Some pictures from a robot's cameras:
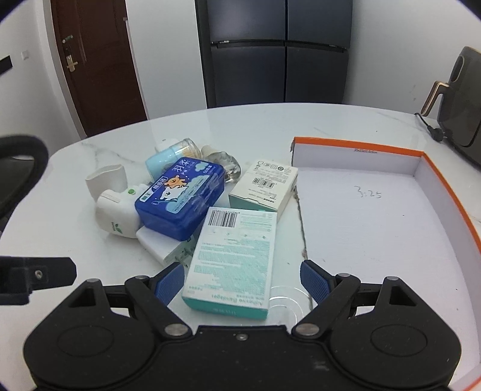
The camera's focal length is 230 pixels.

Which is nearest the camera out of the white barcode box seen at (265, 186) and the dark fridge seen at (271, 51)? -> The white barcode box
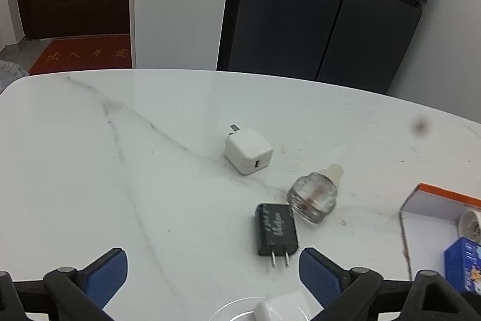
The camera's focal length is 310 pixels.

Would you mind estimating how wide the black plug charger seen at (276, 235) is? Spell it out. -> Four centimetres
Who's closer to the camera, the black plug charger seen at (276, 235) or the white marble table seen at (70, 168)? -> The black plug charger
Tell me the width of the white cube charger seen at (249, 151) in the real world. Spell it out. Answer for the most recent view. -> Five centimetres
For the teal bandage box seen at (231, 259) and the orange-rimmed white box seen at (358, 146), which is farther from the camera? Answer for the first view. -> The orange-rimmed white box
